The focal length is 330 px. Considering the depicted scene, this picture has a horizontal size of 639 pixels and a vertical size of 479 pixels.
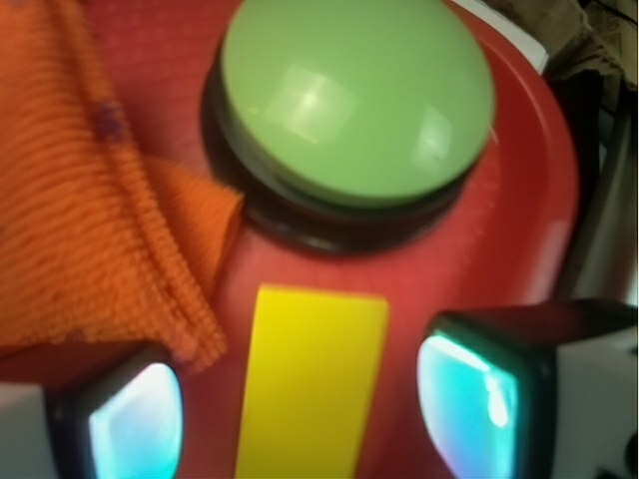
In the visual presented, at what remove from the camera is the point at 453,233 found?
109mm

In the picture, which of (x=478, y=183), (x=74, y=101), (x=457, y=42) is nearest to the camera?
(x=74, y=101)

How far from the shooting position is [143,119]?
10.5cm

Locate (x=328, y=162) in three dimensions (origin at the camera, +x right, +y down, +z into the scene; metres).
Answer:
(0.006, -0.019, 0.075)

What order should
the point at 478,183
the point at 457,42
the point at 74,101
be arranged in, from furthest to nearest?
the point at 478,183 → the point at 457,42 → the point at 74,101

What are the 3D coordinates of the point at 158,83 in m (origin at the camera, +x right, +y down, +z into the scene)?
(-0.050, -0.055, 0.109)

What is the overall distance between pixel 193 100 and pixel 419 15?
0.242 ft

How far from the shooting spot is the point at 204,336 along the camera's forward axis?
0.078 meters

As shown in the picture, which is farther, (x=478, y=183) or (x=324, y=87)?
(x=478, y=183)

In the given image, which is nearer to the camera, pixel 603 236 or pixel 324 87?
pixel 324 87

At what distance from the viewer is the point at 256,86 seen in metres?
0.075

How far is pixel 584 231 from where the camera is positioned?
4.21 inches

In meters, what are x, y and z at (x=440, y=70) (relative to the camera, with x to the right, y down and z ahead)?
(0.034, -0.044, 0.080)

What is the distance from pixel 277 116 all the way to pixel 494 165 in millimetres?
85

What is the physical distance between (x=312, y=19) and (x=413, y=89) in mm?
30

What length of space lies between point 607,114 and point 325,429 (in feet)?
0.581

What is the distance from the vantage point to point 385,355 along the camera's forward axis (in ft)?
0.322

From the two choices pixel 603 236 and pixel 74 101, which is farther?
pixel 603 236

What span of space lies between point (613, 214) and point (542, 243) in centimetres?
3.9

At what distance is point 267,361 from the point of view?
0.248 ft

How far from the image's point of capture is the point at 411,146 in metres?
0.077

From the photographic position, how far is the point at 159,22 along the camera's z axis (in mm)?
114

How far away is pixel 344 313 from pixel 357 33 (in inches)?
2.67
